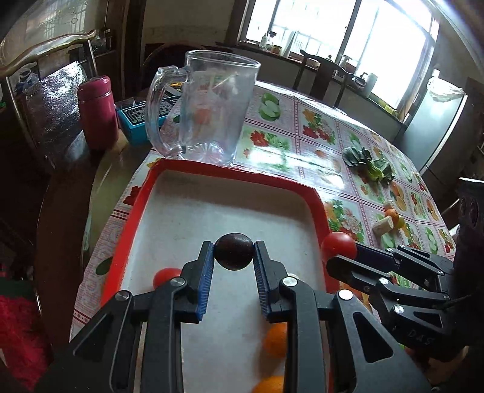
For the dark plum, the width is 2.6 centimeters.
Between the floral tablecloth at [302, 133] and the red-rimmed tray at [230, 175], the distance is 22.6 centimeters.
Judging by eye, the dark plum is 11.3 centimeters from the camera.
